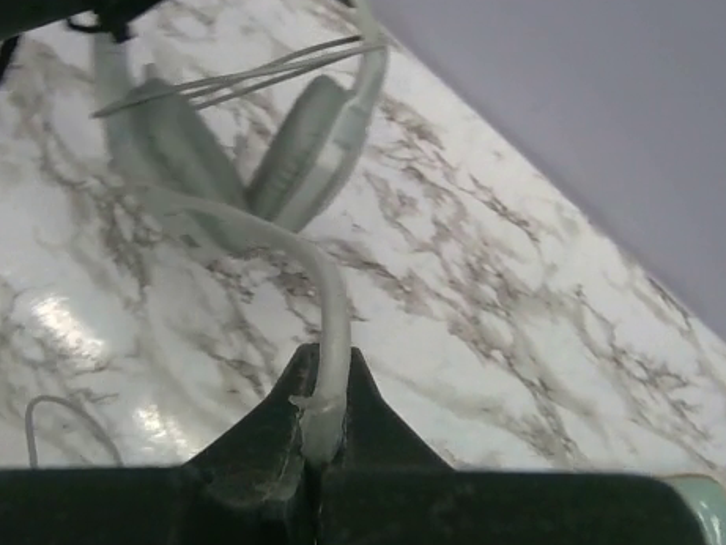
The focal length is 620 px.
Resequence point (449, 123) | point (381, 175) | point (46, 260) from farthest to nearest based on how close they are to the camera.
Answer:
point (449, 123) → point (381, 175) → point (46, 260)

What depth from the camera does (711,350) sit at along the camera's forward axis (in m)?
0.67

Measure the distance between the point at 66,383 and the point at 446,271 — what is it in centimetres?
35.5

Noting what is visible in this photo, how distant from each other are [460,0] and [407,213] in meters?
0.23

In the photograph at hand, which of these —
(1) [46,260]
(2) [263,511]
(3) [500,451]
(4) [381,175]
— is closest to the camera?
(2) [263,511]

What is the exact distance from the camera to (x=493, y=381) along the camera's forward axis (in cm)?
58.5

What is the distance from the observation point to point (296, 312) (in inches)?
22.02

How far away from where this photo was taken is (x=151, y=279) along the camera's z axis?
53.5 centimetres

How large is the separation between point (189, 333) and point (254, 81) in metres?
0.28

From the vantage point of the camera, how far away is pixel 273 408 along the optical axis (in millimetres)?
94

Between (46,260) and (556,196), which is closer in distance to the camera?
(46,260)

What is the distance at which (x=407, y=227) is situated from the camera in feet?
2.05

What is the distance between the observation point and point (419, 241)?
2.047 feet

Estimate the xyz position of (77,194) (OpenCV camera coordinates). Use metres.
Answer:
(-0.256, -0.070, 0.546)

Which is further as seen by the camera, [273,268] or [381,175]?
[381,175]

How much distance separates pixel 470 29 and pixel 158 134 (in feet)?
1.37

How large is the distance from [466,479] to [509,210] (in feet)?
2.16

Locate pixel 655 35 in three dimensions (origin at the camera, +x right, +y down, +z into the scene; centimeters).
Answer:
(25.4, -20.6, 53.2)

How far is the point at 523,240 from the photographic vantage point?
0.66 m

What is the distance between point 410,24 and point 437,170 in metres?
0.19

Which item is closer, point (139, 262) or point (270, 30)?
point (139, 262)

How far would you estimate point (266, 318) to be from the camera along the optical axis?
550 mm

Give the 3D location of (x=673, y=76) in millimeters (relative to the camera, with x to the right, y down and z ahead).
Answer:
(274, -173, 543)
